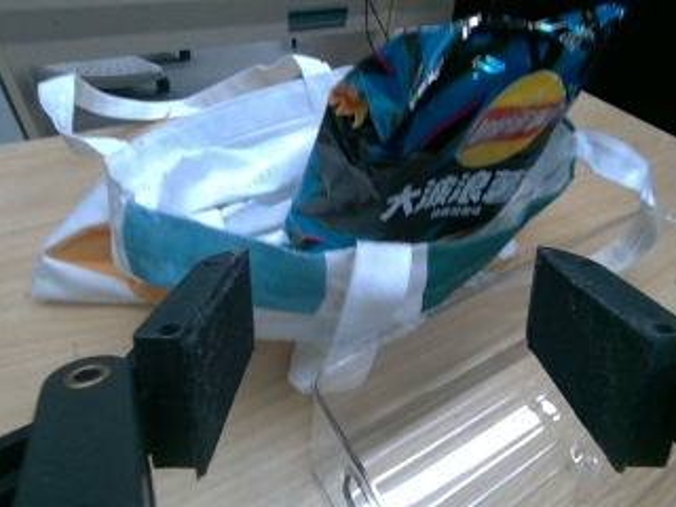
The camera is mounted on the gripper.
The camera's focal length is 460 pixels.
Q: Point to the tote, then give the depth in cm.
A: (203,180), 34.2 cm
Q: Say whether the spot at (581,301) is located less than 4.4 cm from the camera that shot this. Answer yes or no.
A: No.
Q: i need the depth for the spot at (339,415)
A: ~25.2 cm.
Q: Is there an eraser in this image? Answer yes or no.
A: No.
